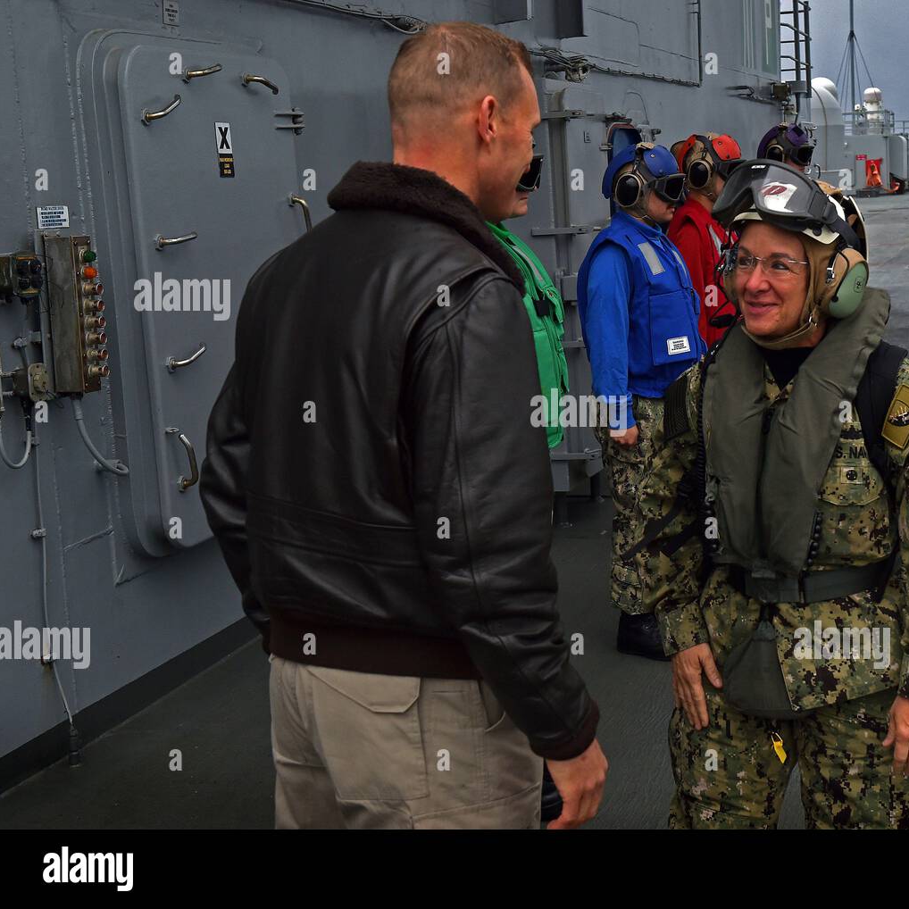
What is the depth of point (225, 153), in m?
4.91
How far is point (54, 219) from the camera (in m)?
4.32
